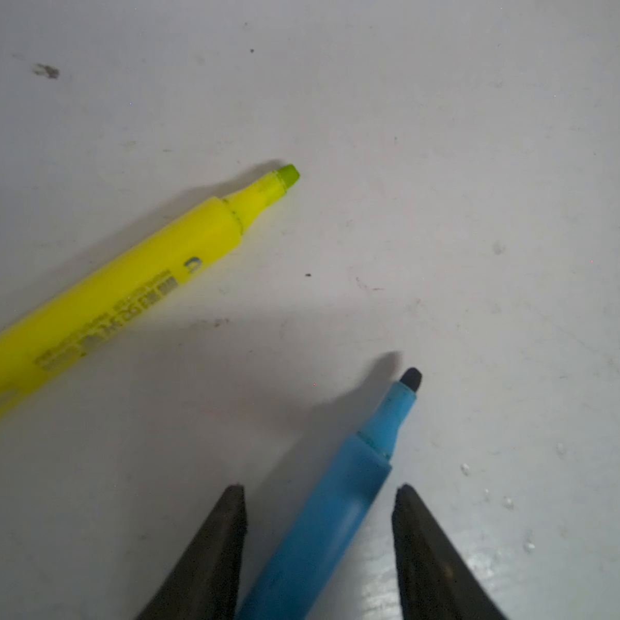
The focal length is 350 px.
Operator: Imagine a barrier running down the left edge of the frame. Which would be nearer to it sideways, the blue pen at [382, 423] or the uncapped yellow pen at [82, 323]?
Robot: The uncapped yellow pen.
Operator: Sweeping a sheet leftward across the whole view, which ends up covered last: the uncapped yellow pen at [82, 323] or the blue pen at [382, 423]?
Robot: The uncapped yellow pen.
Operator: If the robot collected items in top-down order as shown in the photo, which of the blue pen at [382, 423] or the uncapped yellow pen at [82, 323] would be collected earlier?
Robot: The uncapped yellow pen.
